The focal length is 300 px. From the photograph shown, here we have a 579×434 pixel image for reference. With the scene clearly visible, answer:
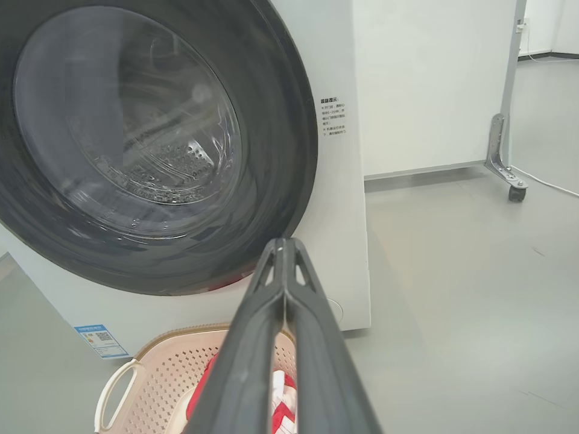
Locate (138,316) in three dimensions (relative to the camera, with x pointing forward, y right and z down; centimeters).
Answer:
(56.2, -29.0, 19.1)

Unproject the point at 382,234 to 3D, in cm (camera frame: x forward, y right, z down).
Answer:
(89.8, 28.6, 5.4)

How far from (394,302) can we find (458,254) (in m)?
0.240

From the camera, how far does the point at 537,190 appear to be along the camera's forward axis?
0.922m

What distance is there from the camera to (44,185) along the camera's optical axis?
0.445 m

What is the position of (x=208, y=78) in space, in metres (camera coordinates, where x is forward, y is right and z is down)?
(0.385, -0.100, -0.173)

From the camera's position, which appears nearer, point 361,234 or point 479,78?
point 361,234

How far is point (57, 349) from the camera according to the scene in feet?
2.466

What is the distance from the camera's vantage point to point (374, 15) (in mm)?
811

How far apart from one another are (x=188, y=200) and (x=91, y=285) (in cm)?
24.8

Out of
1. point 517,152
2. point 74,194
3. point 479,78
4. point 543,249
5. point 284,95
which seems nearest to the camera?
point 284,95

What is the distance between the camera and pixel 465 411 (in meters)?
0.433

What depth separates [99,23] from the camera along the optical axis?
13.95 inches

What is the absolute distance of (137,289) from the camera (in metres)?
0.487

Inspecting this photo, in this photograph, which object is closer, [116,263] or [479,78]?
[116,263]

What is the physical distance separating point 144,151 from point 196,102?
0.119m

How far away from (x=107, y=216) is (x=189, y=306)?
0.209 metres

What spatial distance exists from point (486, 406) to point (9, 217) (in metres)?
0.791

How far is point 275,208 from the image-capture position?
0.425 meters

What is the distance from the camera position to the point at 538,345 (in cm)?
49.8

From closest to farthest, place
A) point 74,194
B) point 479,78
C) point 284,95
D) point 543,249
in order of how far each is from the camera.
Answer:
point 284,95 < point 74,194 < point 543,249 < point 479,78

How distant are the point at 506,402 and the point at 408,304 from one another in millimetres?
252
